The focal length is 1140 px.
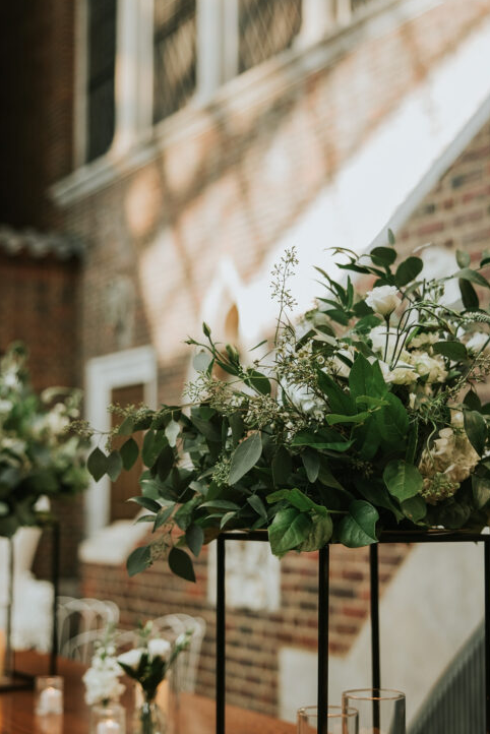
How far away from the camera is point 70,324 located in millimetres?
9135

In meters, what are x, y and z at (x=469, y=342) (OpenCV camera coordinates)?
(0.35, -0.04, 1.80)

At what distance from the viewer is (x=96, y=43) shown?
9695 millimetres

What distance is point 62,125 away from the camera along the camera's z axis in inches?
387

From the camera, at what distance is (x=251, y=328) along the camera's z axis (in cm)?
634

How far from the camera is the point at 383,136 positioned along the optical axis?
575cm

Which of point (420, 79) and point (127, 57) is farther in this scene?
point (127, 57)

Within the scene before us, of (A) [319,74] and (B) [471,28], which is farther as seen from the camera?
(A) [319,74]

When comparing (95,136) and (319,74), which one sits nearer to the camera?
(319,74)

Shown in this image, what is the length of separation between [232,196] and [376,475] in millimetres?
5574

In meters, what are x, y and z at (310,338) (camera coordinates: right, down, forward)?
(0.10, -0.04, 1.69)

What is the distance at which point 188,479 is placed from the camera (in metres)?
1.79

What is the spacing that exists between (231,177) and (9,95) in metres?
4.95

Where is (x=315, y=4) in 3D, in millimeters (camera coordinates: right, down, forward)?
(402, -2059, 6535)

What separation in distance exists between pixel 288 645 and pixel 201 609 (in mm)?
960

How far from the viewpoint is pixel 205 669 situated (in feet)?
21.7

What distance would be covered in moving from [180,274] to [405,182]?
8.24 feet

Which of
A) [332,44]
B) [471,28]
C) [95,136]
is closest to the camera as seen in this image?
[471,28]

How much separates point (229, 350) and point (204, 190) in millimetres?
5671

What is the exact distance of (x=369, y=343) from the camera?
1687 mm

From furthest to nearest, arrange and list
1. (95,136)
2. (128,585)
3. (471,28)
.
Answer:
1. (95,136)
2. (128,585)
3. (471,28)

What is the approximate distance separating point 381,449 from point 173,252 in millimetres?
6153

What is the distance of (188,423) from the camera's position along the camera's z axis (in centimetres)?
177
